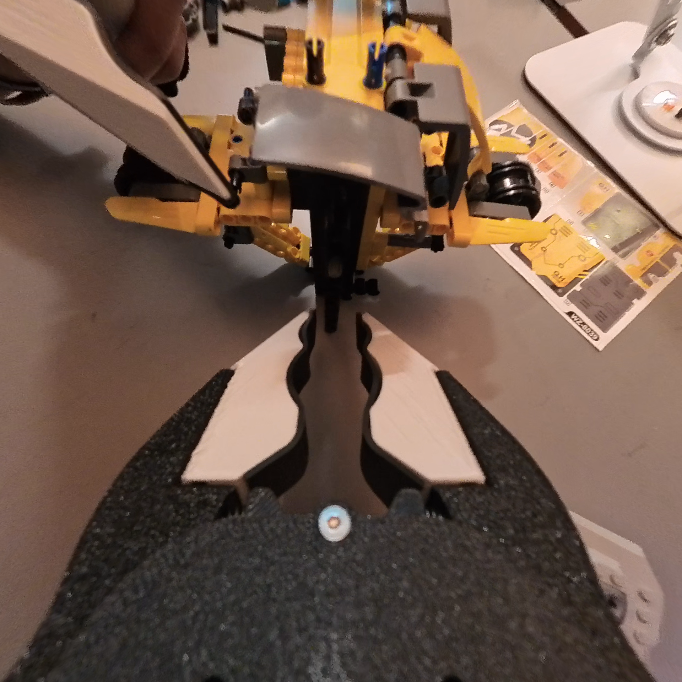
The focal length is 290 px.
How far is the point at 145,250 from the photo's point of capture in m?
0.20

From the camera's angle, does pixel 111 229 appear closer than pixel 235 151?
No

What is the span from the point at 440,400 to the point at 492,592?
0.147ft

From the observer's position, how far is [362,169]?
0.07 metres

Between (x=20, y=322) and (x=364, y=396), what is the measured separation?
0.22 m

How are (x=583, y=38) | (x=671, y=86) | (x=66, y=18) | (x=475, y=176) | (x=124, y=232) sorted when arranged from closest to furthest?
1. (x=66, y=18)
2. (x=475, y=176)
3. (x=124, y=232)
4. (x=671, y=86)
5. (x=583, y=38)

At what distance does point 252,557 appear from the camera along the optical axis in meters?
0.05

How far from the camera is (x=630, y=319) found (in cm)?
20.1

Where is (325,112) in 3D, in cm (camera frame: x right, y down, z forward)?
(-0.4, -5.5, 6.8)

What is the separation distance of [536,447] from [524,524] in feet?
0.49

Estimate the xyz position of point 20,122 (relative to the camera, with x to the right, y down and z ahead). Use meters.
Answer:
(-0.247, -0.169, 0.221)

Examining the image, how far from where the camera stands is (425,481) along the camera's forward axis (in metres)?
0.06

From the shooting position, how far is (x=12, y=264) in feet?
0.62

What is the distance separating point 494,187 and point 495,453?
0.414ft

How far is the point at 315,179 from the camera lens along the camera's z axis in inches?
4.10

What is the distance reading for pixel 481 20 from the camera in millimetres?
285

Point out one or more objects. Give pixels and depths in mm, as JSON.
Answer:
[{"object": "model", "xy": [343, 51], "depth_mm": 85}, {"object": "thin black pin", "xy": [329, 317], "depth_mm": 173}, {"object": "curved grey panel", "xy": [332, 136], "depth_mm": 67}, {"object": "sticker sheet", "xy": [590, 258], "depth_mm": 214}]

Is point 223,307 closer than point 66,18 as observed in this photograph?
No
